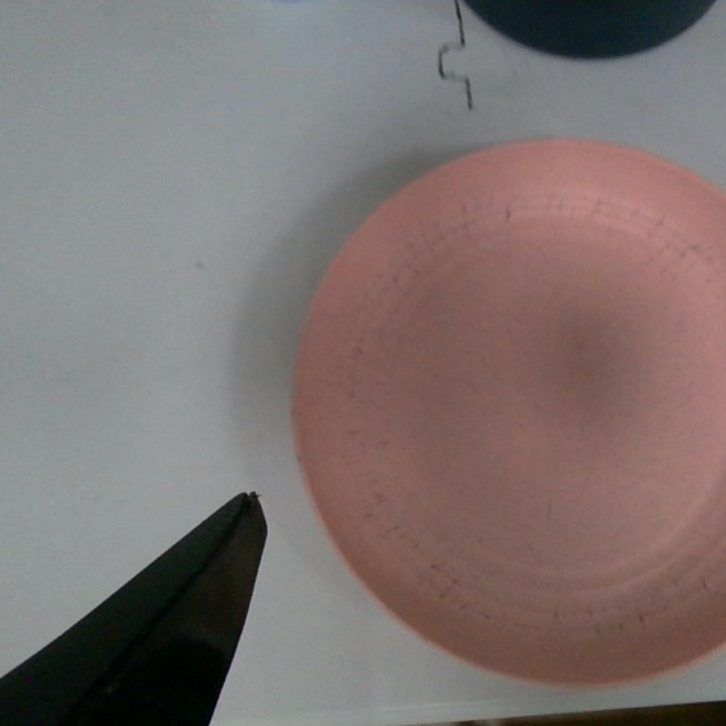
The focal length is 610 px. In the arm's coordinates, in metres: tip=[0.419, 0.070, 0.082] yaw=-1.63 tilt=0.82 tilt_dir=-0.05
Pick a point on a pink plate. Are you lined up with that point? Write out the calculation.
Pink plate: pixel (566, 366)
Spot straight below the gripper: (458, 533)
Offset right in the image ≈ 0.049 m
Offset up in the image ≈ 0.075 m
Image right, in the arm's axes = (cos(yaw), sin(yaw)) = (cos(-1.63), sin(-1.63)) = (-0.059, -0.998)
Image up, in the arm's axes = (-sin(yaw), cos(yaw)) = (0.998, -0.059)
Move = offset right · image right + offset up · image up = 0.049 · (-0.059, -0.998) + 0.075 · (0.998, -0.059) = (0.072, -0.053) m
New position = tip + move = (0.419, 0.070) + (0.072, -0.053) = (0.491, 0.017) m
Length of the move = √(0.072² + (-0.053)²) = 0.089 m
Lined up (within 0.02 m)? 0.089 ≥ 0.02, so no
